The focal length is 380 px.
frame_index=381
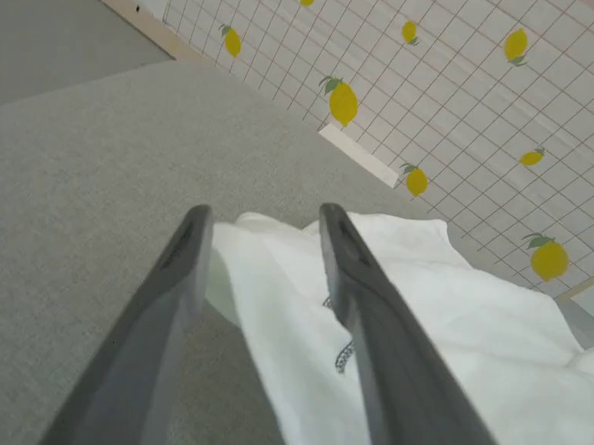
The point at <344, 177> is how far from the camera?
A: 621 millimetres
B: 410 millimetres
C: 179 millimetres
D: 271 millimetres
B
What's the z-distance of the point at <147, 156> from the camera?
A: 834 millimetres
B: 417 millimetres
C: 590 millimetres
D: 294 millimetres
D
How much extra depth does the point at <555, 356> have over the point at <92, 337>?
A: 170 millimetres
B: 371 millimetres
A
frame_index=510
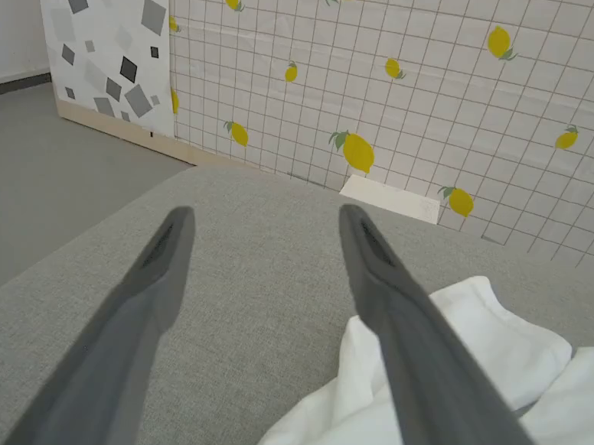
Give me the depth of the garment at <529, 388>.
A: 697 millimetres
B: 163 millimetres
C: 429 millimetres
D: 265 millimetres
D
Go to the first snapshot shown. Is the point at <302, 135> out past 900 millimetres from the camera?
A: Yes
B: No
B
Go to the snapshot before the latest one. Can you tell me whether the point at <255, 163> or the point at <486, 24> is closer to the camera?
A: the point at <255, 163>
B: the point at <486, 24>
A
